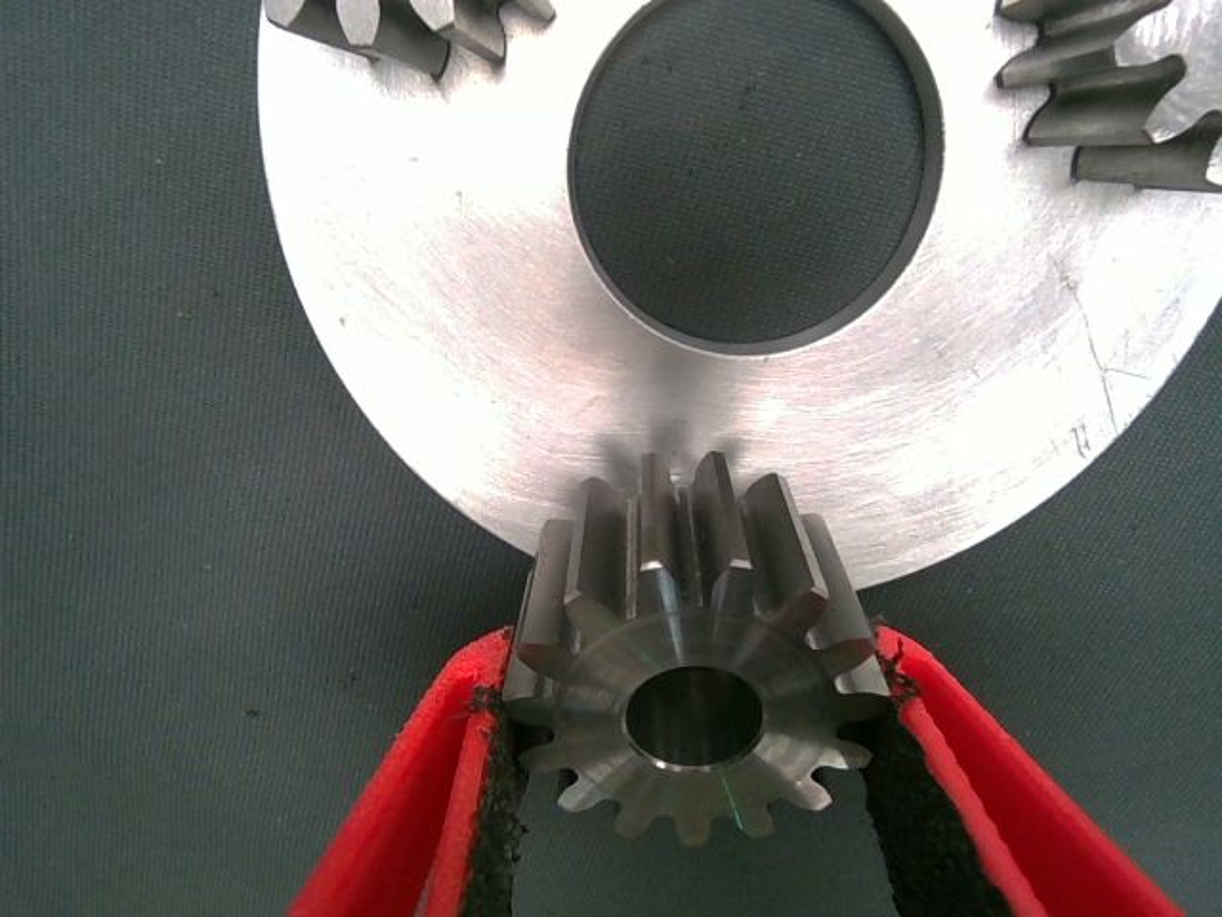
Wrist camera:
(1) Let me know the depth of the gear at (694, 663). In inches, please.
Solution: 3 inches.
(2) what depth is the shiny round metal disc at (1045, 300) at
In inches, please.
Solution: 4 inches.
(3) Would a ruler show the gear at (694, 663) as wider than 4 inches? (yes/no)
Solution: No.
